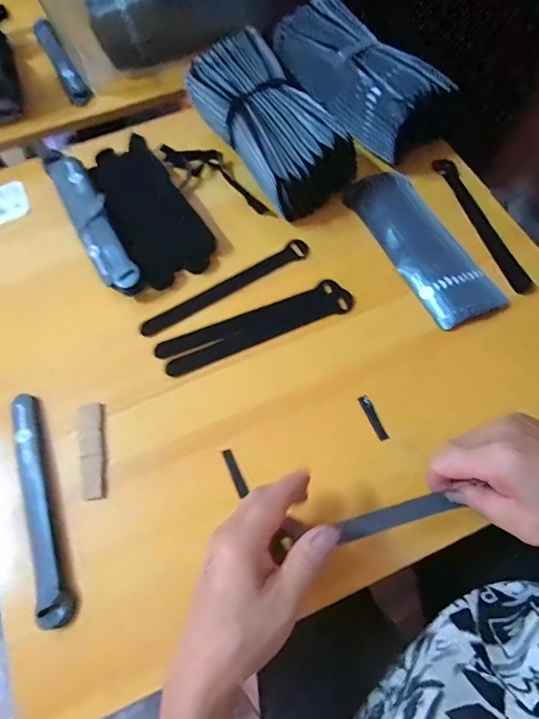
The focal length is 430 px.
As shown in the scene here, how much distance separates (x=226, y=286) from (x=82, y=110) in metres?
0.375

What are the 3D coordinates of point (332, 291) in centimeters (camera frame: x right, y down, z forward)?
(6.5, -7.0, 44.9)

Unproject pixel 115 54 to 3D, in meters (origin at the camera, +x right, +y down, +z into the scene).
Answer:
(-0.206, -0.409, 0.583)

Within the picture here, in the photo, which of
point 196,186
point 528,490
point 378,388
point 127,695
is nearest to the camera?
point 528,490

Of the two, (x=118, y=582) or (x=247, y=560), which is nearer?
(x=247, y=560)

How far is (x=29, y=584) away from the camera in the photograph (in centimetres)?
35.2

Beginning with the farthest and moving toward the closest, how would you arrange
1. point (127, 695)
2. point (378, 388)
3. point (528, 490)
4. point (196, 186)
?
point (196, 186) > point (378, 388) > point (127, 695) > point (528, 490)

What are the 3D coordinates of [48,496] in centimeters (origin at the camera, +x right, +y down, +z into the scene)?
(-18.8, 11.7, 37.0)

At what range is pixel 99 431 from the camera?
39.8cm

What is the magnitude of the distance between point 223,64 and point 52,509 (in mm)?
489

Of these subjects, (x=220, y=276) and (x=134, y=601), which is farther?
(x=220, y=276)

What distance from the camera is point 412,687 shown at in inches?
10.20

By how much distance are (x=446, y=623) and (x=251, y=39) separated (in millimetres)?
597

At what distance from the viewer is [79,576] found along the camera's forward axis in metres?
0.353

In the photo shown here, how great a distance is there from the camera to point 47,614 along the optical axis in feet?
1.095

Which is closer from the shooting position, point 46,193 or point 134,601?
point 134,601

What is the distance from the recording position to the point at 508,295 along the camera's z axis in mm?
442

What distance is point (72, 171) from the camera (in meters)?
0.496

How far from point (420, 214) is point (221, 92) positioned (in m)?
0.257

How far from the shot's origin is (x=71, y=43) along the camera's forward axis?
0.656m

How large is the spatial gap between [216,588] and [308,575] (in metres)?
0.055

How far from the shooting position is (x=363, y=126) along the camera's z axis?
0.496 m

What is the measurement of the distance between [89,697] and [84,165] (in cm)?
53.2
